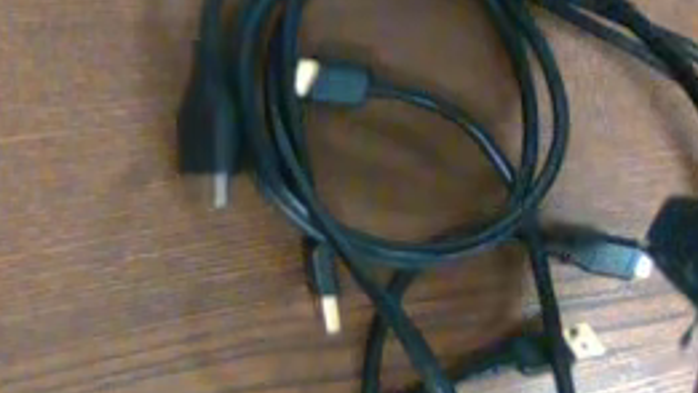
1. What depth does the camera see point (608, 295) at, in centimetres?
36.1 centimeters
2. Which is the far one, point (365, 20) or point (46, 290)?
point (365, 20)
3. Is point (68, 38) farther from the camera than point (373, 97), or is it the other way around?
point (373, 97)
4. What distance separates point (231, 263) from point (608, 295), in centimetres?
15.8 centimeters
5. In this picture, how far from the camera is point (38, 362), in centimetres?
25.1 centimeters
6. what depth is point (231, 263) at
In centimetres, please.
28.5 centimeters
